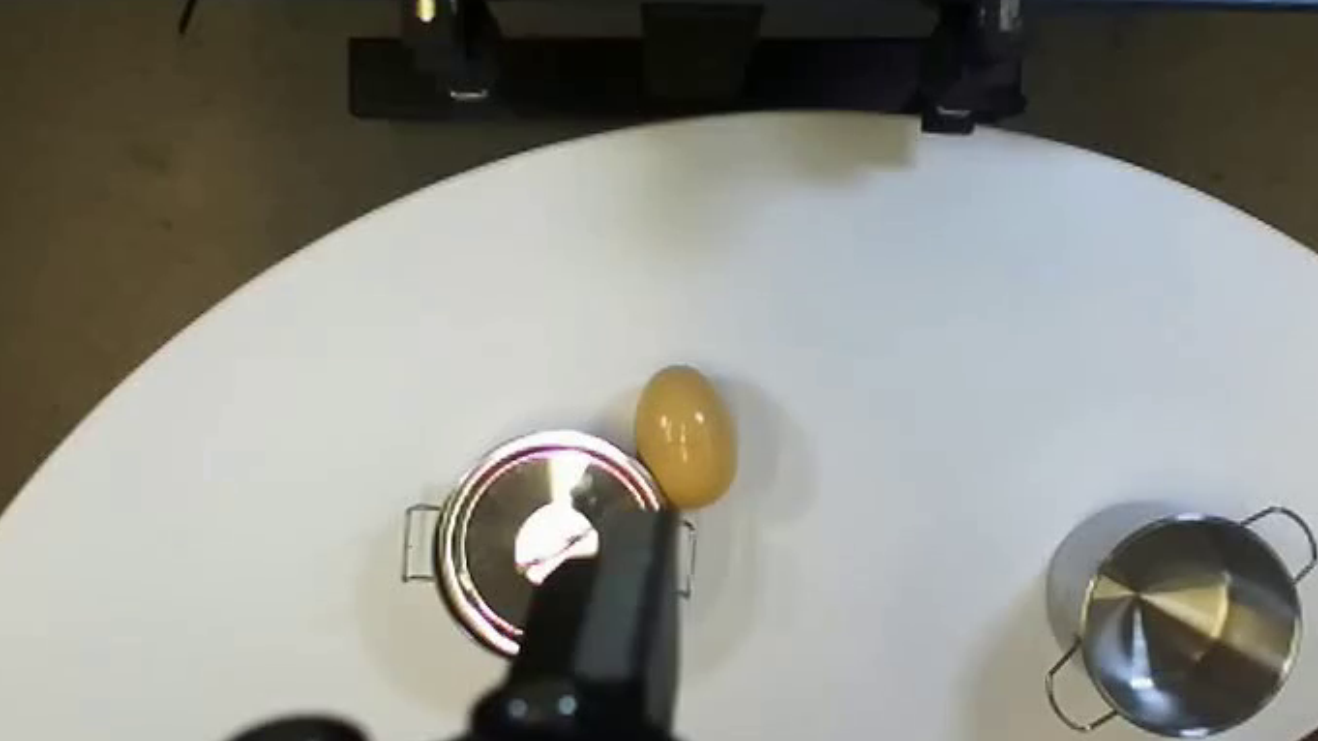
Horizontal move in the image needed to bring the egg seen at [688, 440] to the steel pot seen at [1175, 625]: right.
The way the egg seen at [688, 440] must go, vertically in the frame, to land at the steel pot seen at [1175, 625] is down.
